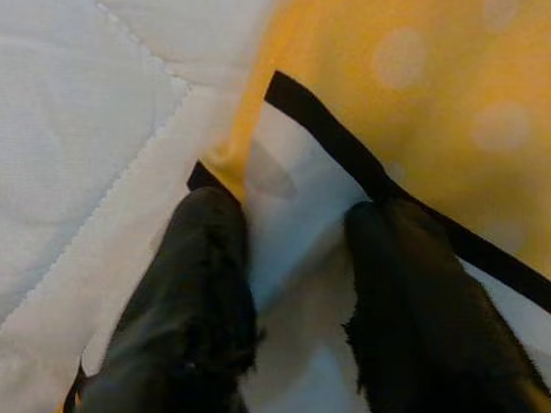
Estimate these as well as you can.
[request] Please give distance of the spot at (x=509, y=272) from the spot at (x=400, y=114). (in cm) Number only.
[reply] 4.5
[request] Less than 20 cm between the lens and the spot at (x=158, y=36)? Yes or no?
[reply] yes
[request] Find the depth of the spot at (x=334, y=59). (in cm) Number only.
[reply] 8.4
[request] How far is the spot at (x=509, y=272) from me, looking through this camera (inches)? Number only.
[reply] 4.1
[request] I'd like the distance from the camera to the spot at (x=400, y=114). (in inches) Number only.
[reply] 3.5
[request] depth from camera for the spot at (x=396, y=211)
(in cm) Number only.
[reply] 7.9
